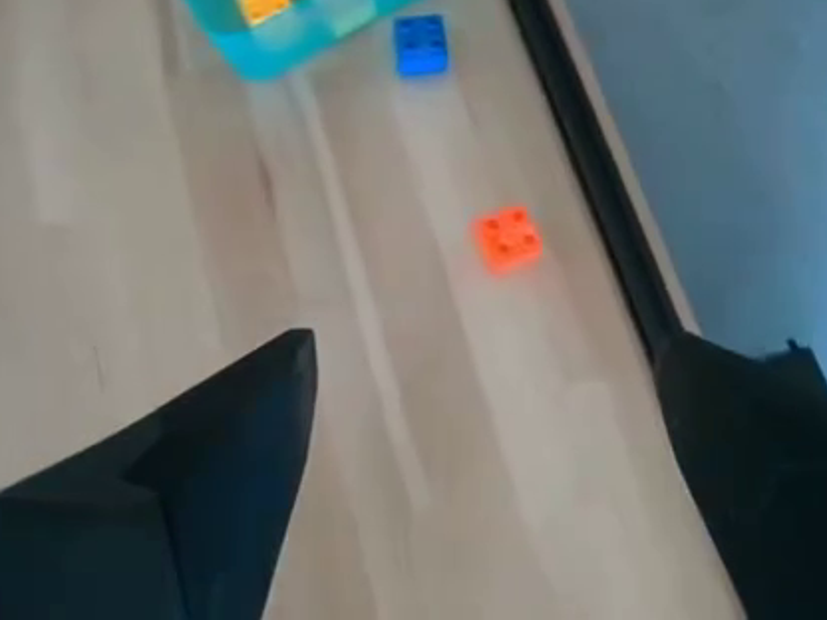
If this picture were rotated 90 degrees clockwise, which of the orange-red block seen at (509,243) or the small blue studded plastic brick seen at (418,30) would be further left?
the orange-red block
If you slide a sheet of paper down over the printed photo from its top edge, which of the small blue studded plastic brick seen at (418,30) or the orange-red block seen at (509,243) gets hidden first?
the small blue studded plastic brick
